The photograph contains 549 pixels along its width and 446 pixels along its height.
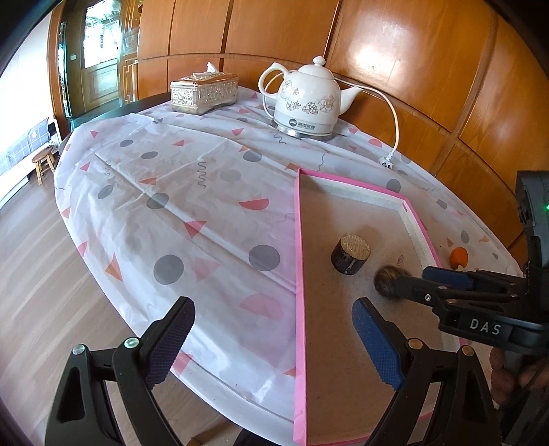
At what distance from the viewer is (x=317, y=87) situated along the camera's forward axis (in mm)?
344

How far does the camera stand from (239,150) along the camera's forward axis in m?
0.334

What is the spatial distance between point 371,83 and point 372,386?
0.597 m

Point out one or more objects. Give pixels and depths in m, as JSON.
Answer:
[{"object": "dark brown round fruit", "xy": [386, 280], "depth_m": 0.186}, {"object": "pink-rimmed tray", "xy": [298, 240], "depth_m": 0.196}]

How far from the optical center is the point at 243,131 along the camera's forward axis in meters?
0.392

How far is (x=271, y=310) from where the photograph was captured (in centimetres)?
17.3

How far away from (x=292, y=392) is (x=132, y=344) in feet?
0.424

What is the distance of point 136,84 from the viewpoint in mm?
847

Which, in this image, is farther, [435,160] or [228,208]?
[435,160]

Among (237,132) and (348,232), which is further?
(237,132)

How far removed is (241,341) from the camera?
153mm

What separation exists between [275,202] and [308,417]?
9.29 inches

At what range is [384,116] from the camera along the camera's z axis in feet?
1.367

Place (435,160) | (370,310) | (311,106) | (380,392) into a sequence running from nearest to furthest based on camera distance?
(370,310)
(380,392)
(311,106)
(435,160)

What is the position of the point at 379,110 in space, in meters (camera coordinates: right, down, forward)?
(0.273, -0.329, 0.415)

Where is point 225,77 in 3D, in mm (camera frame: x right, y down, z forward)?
(-130, -444, 445)

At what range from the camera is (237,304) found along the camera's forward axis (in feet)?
0.563

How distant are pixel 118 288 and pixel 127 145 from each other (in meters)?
0.307
